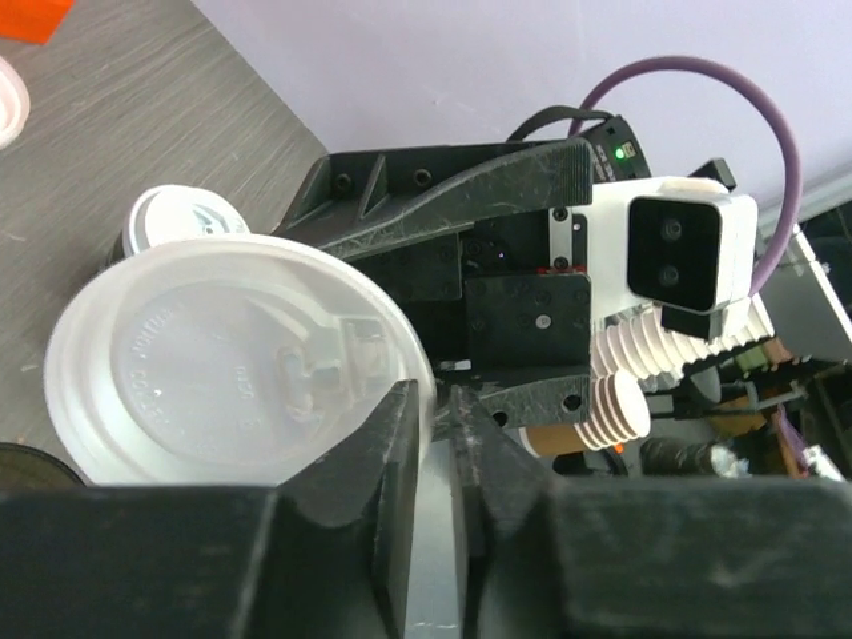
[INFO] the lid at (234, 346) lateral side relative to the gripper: left
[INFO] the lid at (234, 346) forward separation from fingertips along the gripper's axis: 10 mm
